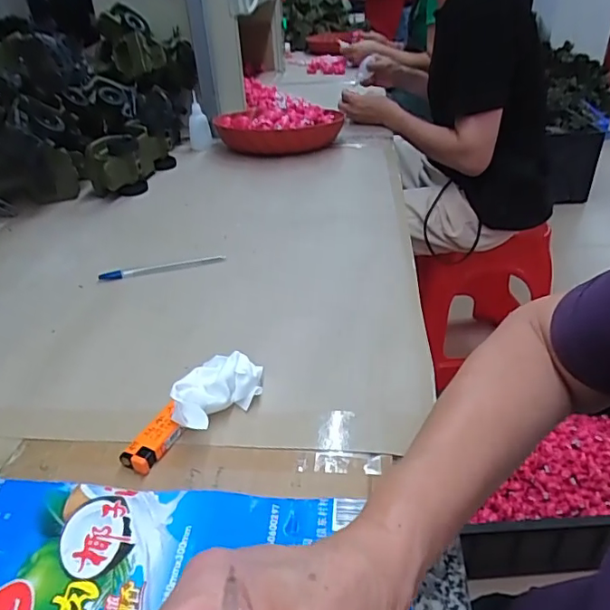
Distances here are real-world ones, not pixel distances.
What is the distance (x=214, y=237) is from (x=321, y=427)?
0.34 metres

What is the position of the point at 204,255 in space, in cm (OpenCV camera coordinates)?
(-12.0, -5.9, 61.6)

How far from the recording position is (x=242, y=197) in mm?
737

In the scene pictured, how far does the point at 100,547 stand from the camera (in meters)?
0.31

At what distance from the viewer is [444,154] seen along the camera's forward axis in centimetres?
97.9

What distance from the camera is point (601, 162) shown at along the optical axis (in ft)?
8.10

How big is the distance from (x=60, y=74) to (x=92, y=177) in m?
0.14

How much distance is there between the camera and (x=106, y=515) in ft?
1.08

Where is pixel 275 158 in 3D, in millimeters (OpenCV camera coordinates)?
(-50, -249, 883)

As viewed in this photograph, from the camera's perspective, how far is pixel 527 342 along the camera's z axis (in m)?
0.35

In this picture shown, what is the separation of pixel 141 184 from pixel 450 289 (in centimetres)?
74.4

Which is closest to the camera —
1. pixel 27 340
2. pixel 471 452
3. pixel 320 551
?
pixel 320 551

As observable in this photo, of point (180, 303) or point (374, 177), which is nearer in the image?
point (180, 303)

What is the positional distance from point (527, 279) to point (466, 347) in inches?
15.52

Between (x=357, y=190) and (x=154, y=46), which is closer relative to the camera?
(x=357, y=190)

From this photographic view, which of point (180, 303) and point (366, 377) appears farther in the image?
point (180, 303)

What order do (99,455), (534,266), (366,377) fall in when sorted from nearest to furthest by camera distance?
(99,455) < (366,377) < (534,266)

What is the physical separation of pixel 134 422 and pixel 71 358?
107 millimetres

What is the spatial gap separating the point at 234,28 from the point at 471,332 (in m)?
1.08

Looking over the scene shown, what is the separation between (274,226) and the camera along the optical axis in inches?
26.27

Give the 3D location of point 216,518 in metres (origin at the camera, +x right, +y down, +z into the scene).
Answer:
(-0.055, 0.134, 0.325)

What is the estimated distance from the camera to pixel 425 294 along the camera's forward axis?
4.020 feet

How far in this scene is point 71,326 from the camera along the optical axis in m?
0.51
